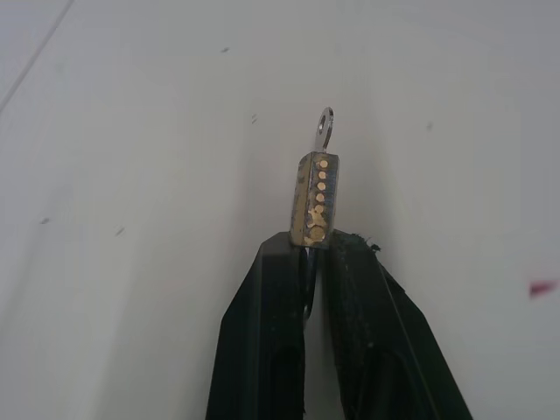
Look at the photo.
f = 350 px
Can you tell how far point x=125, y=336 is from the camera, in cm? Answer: 10.3 cm from the camera.
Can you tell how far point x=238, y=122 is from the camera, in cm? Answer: 13.4 cm from the camera.
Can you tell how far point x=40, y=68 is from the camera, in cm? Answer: 18.4 cm from the camera.
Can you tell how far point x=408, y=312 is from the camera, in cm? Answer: 6.6 cm from the camera.
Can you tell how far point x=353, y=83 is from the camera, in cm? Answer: 13.2 cm from the camera.
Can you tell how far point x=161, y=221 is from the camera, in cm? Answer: 12.0 cm from the camera.
